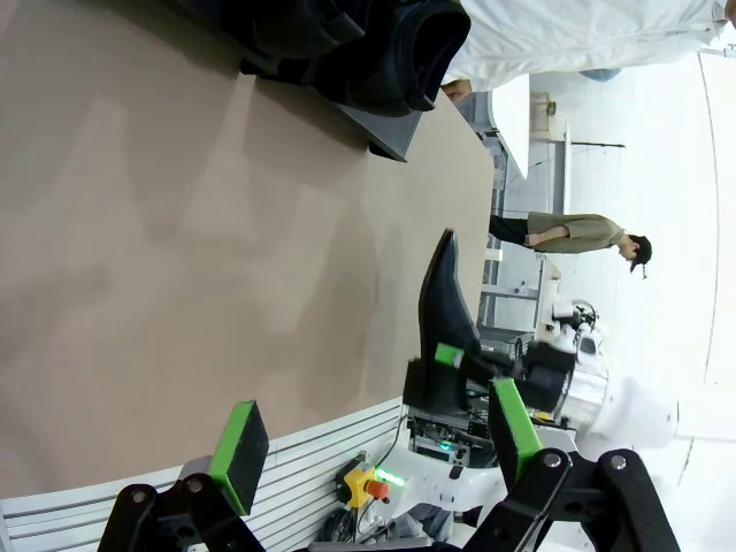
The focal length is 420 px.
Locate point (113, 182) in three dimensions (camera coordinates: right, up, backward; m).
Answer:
(-0.193, 0.076, -0.268)

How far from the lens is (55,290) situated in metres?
0.238

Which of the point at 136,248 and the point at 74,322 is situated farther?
the point at 136,248

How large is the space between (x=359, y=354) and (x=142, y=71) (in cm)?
46.4

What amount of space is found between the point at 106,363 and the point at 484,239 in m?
0.990

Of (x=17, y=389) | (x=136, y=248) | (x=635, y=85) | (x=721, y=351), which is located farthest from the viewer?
(x=635, y=85)

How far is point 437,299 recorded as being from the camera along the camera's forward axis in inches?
21.48

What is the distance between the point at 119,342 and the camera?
11.33 inches

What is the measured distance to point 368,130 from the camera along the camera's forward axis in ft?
1.446

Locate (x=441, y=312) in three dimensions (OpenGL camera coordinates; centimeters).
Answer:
(9.5, -3.9, -54.7)

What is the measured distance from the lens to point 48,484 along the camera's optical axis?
22.8cm

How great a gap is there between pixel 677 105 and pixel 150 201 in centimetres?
496.7

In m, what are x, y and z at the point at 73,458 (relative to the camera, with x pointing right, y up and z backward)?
(-0.233, -0.138, -0.250)

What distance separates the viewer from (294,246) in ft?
1.503

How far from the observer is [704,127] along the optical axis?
3136mm

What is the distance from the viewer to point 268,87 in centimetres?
38.7

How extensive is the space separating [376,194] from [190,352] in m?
0.353

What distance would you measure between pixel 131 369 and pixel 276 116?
0.931ft

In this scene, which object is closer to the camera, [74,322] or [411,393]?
[74,322]

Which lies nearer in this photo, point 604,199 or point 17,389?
point 17,389

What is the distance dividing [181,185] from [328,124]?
0.717ft

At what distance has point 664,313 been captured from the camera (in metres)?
3.380

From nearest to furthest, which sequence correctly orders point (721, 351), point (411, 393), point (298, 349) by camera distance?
1. point (298, 349)
2. point (411, 393)
3. point (721, 351)
